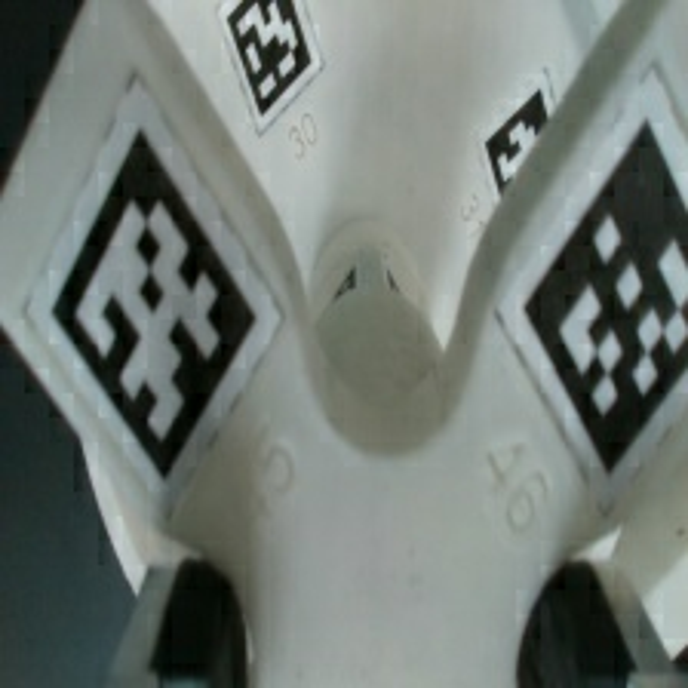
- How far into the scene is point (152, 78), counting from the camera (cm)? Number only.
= 5.1
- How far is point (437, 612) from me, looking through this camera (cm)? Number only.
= 6.5
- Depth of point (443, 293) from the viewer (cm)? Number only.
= 14.5
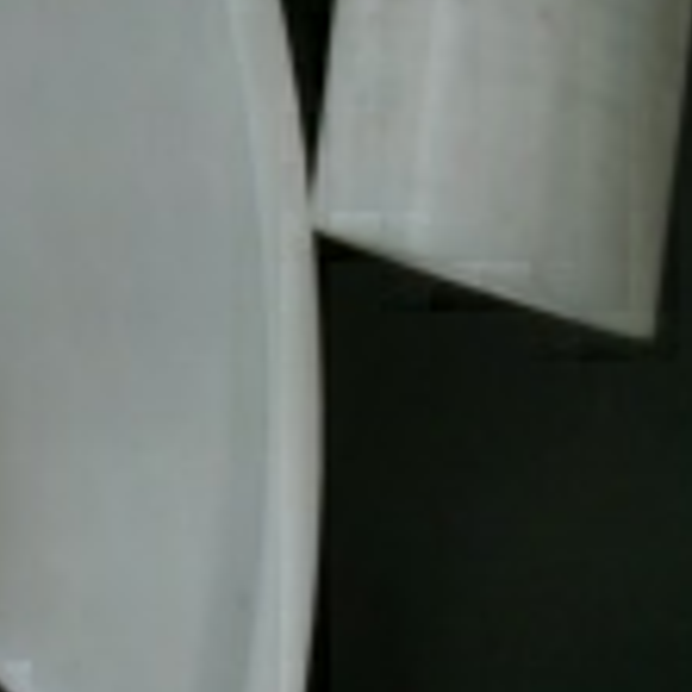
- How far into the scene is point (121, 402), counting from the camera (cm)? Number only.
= 14.6
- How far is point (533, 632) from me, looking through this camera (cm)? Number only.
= 16.6
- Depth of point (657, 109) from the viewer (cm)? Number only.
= 11.5
